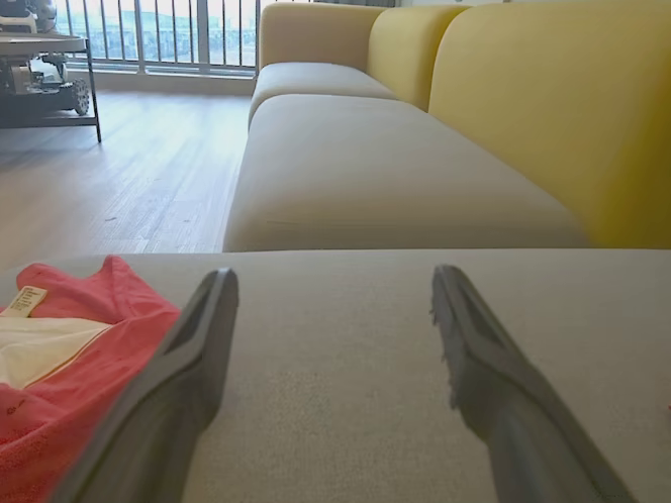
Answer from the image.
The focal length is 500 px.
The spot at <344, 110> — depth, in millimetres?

Looks like 1413 millimetres.

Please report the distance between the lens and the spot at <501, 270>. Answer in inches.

Somewhere near 19.7 inches.

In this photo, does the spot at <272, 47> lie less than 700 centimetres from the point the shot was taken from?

yes

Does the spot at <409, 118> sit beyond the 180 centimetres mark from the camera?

no

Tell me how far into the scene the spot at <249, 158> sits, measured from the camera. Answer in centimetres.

Somewhere near 100.5 centimetres.

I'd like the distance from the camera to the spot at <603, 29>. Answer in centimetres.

The camera is 83.5 centimetres from the spot at <603, 29>.

